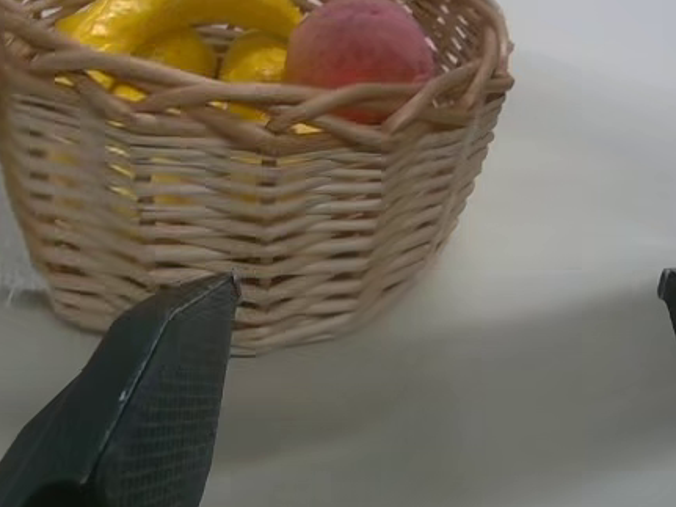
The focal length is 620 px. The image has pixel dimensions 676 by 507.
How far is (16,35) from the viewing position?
0.486 ft

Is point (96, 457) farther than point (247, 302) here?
No

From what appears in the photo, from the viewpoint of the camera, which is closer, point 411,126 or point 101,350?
point 101,350

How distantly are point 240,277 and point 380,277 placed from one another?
51mm

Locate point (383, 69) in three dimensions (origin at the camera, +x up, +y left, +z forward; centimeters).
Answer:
(6.6, -1.6, 22.2)

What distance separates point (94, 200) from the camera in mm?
170

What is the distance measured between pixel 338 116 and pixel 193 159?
0.121 feet

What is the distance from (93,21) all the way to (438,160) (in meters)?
0.139

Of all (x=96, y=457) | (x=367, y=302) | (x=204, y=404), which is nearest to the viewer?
(x=96, y=457)

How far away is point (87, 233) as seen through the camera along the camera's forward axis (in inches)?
7.10

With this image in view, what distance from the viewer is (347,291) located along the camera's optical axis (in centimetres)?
20.3

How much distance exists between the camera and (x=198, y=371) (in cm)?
8.4

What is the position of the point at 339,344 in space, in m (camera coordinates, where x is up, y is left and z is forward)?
(-0.034, -0.001, 0.235)

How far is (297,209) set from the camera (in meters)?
0.170

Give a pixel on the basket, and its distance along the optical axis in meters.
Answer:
(258, 214), 0.167 meters

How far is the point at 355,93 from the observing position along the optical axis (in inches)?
6.02

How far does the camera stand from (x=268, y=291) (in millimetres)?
189
